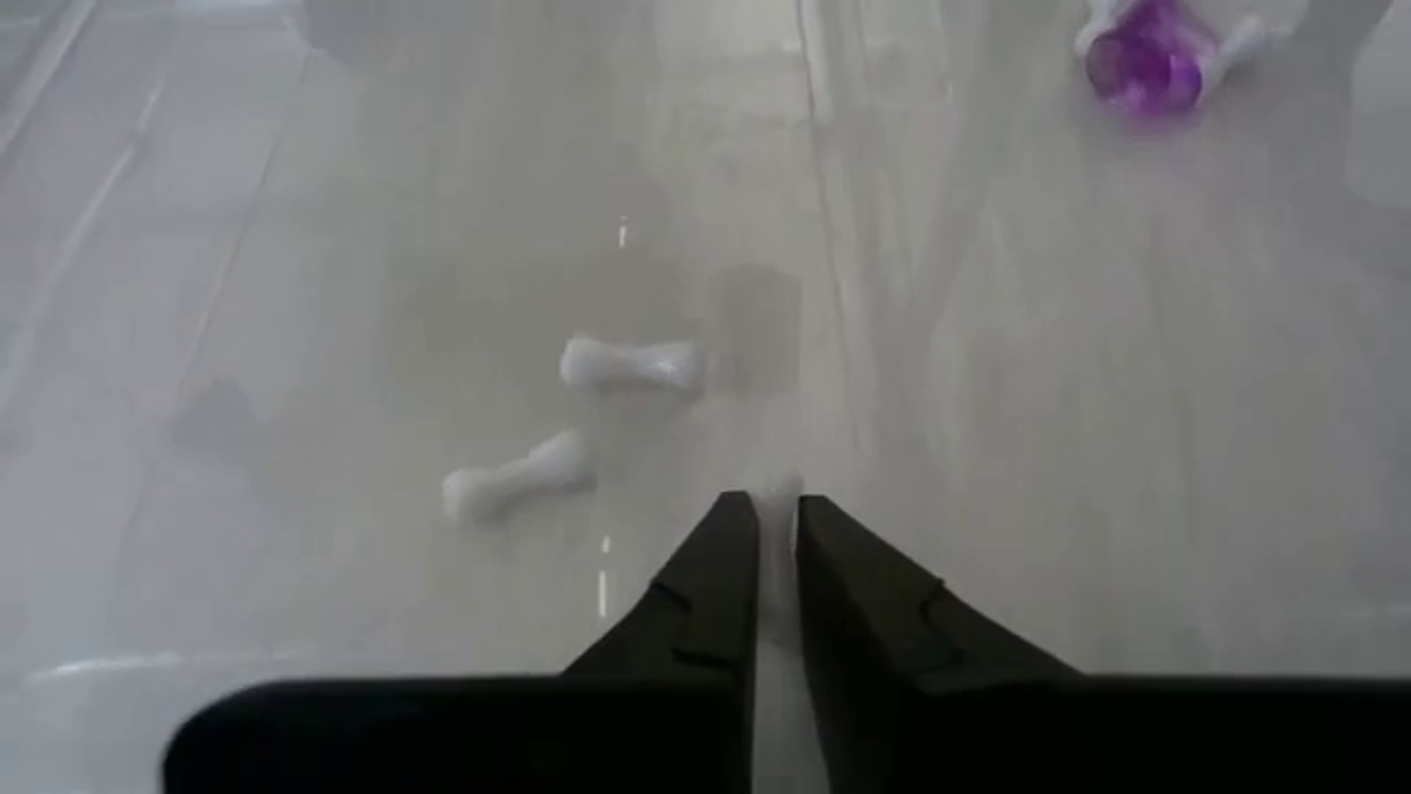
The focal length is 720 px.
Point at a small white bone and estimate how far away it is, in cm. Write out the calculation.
Location: (552, 470)
Edges: (444, 501), (591, 455)
Apparent size = sqrt((591 - 444)**2 + (501 - 455)**2) = 154 px
True size ~ 2.6 cm
Distance from the camera = focal length * true size / apparent size = 720 * 2.6 / 154 = 12.2 cm
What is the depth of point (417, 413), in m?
0.128
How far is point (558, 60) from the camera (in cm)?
16.8
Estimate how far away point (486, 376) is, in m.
0.130
